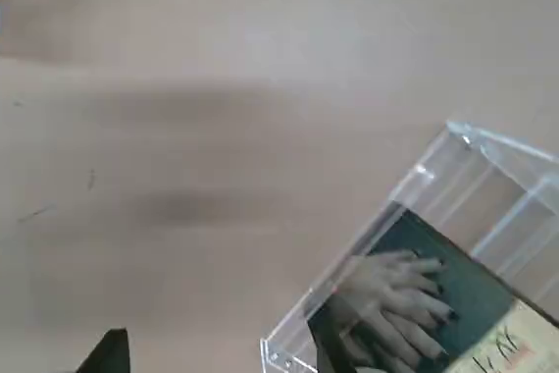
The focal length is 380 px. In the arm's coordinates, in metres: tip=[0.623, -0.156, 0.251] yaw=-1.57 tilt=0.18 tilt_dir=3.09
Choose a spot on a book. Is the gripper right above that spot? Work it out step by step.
Book: pixel (412, 297)
Where the gripper would land: (240, 186)
Gap right in the image ≈ 0.145 m
Gap up in the image ≈ -0.072 m
Image right, in the arm's axes = (cos(yaw), sin(yaw)) = (cos(-1.57), sin(-1.57)) = (0.001, -1.000)
Image up, in the arm's axes = (-sin(yaw), cos(yaw)) = (1.000, 0.001)
Move = gap right × image right + gap up × image up = 0.145 × (0.001, -1.000) + (-0.072) × (1.000, 0.001) = (-0.072, -0.145) m
Target = tip + move = (0.623, -0.156) + (-0.072, -0.145) = (0.551, -0.301) m
Length of the move = √((-0.072)² + (-0.145)²) = 0.162 m
Lined up (within 0.02 m)? 0.162 ≥ 0.02, so no
